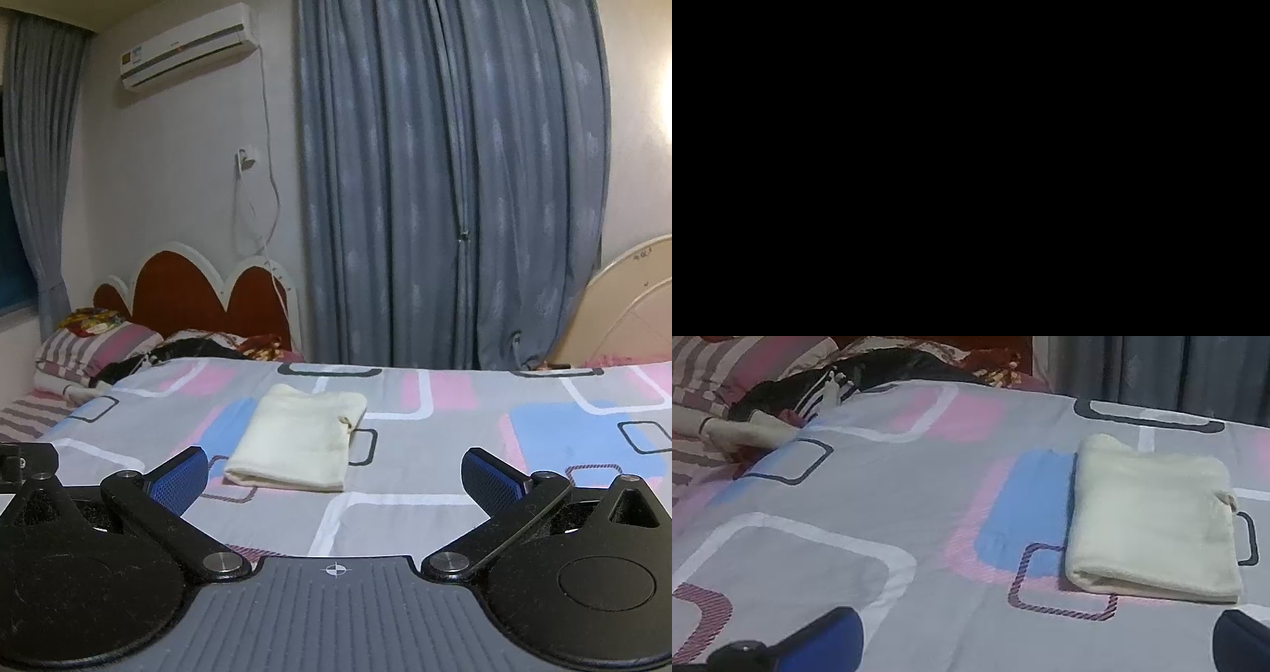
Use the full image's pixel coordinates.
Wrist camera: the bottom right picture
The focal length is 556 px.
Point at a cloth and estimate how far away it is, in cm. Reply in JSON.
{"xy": [1155, 521], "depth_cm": 62.2}
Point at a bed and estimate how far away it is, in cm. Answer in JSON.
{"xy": [919, 498], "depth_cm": 69.1}
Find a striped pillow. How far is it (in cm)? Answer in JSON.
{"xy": [734, 361], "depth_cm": 147.6}
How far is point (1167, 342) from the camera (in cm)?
162.2
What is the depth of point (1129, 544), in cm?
58.7
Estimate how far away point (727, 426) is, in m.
1.041
